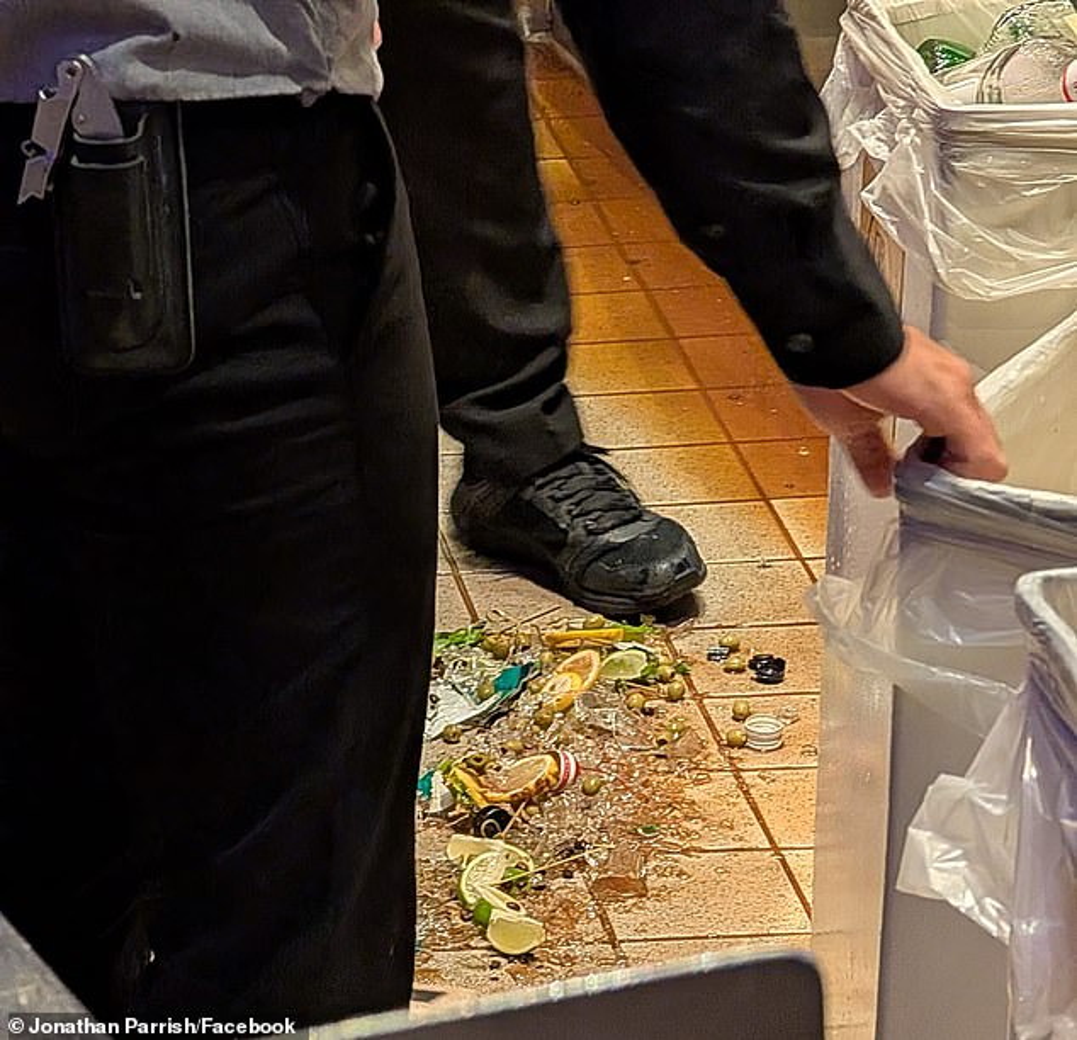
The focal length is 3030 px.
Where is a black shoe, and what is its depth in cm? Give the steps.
Position in the image: (581, 534)
Edges: (456, 490), (700, 578)
Apparent size = √((700 - 456)² + (578 - 490)²) = 259 px
Actual size ≈ 26.2 cm
Depth = focal length · actual size / apparent size = 3030 · 26.2 / 259 = 306.5 cm
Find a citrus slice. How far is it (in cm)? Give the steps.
Position in the image: (484, 845)
Edges: (447, 845), (534, 860)
Apparent size = √((534 - 447)² + (860 - 845)²) = 88 px
Actual size ≈ 7.6 cm
Depth = focal length · actual size / apparent size = 3030 · 7.6 / 88 = 261.7 cm
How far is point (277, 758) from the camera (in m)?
1.811
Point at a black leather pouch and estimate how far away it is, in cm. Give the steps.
Position in the image: (126, 247)
Edges: (123, 373), (126, 107)
Apparent size = √((126 - 123)² + (373 - 107)²) = 266 px
Actual size ≈ 15.0 cm
Depth = focal length · actual size / apparent size = 3030 · 15.0 / 266 = 170.9 cm
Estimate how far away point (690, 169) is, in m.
1.774
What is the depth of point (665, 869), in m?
2.614
